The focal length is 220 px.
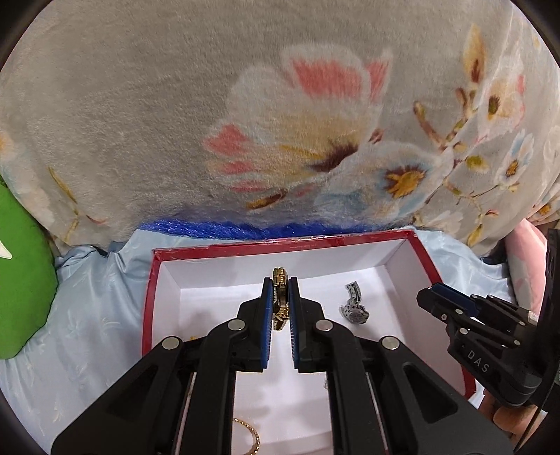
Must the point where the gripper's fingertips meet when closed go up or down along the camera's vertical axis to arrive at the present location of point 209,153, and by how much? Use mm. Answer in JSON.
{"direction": "up", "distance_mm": 110}

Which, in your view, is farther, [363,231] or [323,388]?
[363,231]

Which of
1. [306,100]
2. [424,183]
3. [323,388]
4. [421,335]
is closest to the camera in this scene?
[306,100]

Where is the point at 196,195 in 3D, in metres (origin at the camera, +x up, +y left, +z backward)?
(0.040, 0.103, -0.251)

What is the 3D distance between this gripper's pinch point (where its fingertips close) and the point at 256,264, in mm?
117

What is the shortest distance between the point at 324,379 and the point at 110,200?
13.80 inches

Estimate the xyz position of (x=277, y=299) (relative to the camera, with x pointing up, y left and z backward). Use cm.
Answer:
(-4.1, 0.1, -11.9)

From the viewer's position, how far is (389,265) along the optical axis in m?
0.307

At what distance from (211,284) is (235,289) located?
0.033 m

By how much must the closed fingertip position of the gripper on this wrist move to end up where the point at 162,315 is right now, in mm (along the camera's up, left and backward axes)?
(-58, 123, -57)

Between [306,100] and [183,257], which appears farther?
[183,257]

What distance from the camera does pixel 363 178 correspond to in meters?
0.262

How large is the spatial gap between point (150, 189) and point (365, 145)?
261mm

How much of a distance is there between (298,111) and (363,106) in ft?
0.211

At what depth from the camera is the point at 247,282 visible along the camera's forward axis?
0.275 metres

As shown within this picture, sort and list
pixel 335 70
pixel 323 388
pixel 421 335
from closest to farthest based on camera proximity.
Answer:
1. pixel 335 70
2. pixel 323 388
3. pixel 421 335

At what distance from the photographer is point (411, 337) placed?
9.46 inches

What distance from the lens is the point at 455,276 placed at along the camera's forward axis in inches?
11.83

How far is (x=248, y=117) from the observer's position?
0.577ft

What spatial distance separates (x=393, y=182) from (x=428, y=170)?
0.059 metres

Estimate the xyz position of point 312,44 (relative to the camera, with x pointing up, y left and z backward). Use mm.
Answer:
(142, -25, -122)

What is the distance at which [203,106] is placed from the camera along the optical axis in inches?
6.29

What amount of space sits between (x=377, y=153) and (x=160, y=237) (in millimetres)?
295

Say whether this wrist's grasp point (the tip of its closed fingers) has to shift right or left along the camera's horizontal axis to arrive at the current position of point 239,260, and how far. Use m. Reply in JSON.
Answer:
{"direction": "left", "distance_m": 0.045}

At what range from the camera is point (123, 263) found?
0.254 meters

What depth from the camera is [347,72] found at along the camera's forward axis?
143mm

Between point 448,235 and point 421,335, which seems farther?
point 448,235
